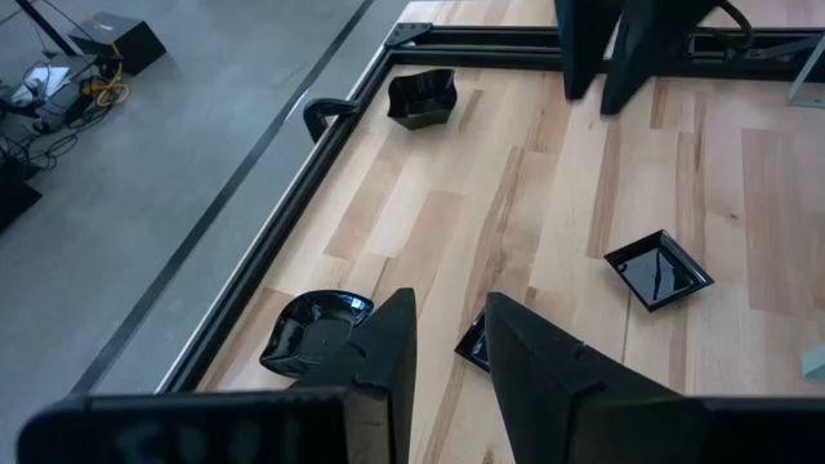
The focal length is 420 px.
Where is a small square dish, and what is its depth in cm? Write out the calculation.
Location: (658, 268)
Edges: (636, 241), (682, 297)
Size in pixels = sqrt((682 - 636)^2 + (297 - 241)^2) = 72 px
Real size ≈ 6.0 cm
Depth = focal length * real size / size in pixels = 420 * 6.0 / 72 = 35.0 cm
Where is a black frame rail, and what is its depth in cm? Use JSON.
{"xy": [426, 44], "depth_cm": 65.0}
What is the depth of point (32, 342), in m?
1.577
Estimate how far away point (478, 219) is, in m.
0.444
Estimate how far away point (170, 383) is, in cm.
39.2
